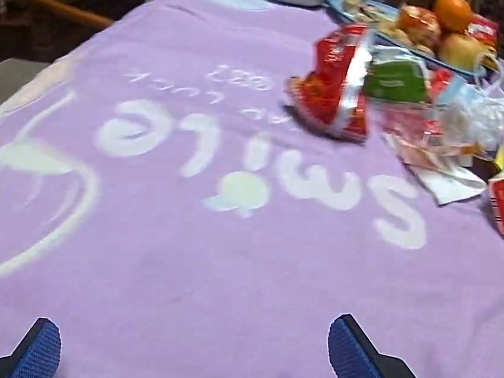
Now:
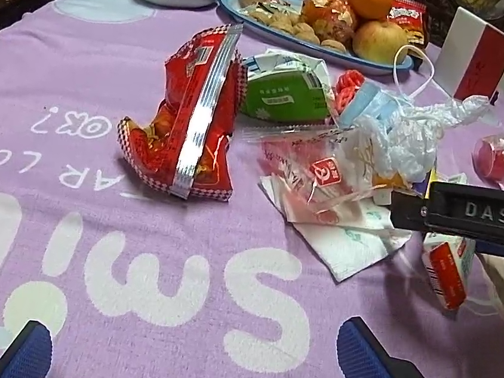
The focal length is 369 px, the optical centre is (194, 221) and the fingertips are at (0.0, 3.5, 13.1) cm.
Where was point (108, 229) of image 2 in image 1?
[289, 147]
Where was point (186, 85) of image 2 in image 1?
[335, 61]
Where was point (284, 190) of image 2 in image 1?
[399, 143]
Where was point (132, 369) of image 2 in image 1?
[319, 230]
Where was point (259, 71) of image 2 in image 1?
[380, 59]
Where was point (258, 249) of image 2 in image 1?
[388, 176]
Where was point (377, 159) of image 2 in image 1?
[463, 130]
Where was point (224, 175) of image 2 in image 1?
[365, 125]
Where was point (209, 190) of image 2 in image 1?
[355, 133]
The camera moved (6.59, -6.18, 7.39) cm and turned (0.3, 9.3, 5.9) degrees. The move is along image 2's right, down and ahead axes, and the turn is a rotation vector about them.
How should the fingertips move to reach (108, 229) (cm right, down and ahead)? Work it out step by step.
Match in image 1: (289, 147)
Lens distortion: small
Corrected for the turn = (289, 147) rotated by (-0.3, -9.3, -5.9) degrees = (220, 145)
Parallax in x = 220 − 108 = 112 px
Pixels from centre = 220 − 194 = 26 px
Depth = (focal length × move right − pixels from centre × move ahead) ÷ parallax = (369 × 6.59 − 26 × 7.39) ÷ 112 = (2431.71 − 192.14) ÷ 112 = 2239.57 ÷ 112 = 20.0 cm
Right of the camera = (x − centre x) × depth ÷ focal length = (108 − 194) × 20.0 ÷ 369 = -4.7 cm
Down from the camera = (y − centre y) × depth ÷ focal length = (229 − 221) × 20.0 ÷ 369 = 0.4 cm
From the fingertips = (right, down, depth) − fingertips = (-4.7, 0.4, 20.0) − (0.0, 3.5, 13.1) = (-4.7, -3.1, 6.9) cm
Would closing now pinch that exact spot? no
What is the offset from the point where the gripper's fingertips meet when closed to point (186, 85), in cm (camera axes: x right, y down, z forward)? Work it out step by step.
Match in image 1: (335, 61)
Lens distortion: too large to triangulate
Depth ≈ 21.2 cm
Right of the camera ≈ -0.5 cm
Down from the camera ≈ -8.2 cm
From the fingertips = (right, down, depth) − fingertips = (-0.5, -8.2, 21.2) − (0.0, 3.5, 13.1) = (-0.5, -11.7, 8.1) cm
Would closing now pinch that exact spot? no
